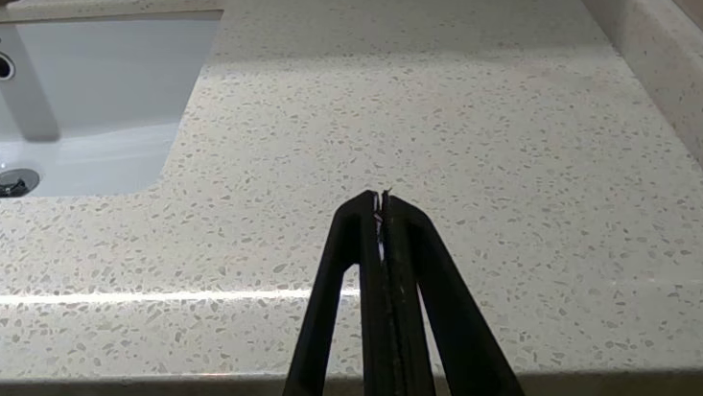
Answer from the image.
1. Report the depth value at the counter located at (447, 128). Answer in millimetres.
361 millimetres
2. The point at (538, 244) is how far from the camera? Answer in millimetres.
282 millimetres
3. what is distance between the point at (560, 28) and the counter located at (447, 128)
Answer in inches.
6.1 inches
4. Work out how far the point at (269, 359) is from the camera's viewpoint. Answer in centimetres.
24.0 centimetres
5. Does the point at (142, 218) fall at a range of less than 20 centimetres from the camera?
Nope
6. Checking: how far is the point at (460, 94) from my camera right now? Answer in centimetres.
39.2 centimetres
